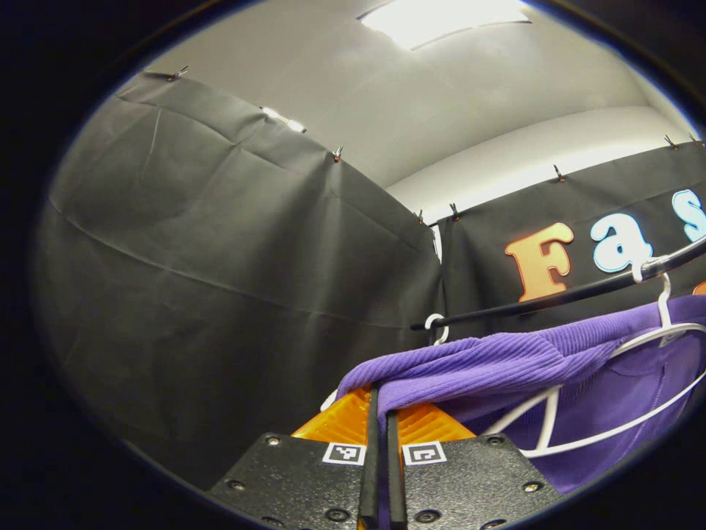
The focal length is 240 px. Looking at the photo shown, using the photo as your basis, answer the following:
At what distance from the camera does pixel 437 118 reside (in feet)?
4.732

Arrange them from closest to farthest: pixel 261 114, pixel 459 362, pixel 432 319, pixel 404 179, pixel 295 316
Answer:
pixel 459 362 → pixel 432 319 → pixel 295 316 → pixel 261 114 → pixel 404 179

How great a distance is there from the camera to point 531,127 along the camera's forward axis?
1179 millimetres

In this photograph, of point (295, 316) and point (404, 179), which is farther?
point (404, 179)

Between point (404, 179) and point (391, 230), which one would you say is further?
point (404, 179)

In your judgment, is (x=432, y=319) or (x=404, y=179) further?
(x=404, y=179)

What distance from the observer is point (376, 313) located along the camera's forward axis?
2.108ft

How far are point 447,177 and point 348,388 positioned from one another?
204.8 centimetres

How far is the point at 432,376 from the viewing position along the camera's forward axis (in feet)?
0.355

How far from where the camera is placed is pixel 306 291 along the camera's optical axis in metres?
0.522

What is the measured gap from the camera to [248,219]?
0.480 meters

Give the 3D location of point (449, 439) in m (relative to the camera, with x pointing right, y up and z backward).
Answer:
(0.034, -0.078, -0.062)

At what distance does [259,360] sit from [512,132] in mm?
2292

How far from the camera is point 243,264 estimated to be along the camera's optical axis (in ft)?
1.451

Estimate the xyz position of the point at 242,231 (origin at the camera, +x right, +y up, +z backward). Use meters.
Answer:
(-0.240, 0.081, -0.463)

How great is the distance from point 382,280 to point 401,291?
96 millimetres

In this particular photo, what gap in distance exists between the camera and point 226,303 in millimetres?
392

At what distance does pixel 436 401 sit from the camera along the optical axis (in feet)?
0.304

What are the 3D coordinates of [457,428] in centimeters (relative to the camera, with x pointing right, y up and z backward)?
(4.0, -7.8, -6.8)

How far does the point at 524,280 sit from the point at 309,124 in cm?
190.7

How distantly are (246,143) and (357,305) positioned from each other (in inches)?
23.68

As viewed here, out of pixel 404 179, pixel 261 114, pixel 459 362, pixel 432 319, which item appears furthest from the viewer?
pixel 404 179

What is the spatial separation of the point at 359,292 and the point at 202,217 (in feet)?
1.463
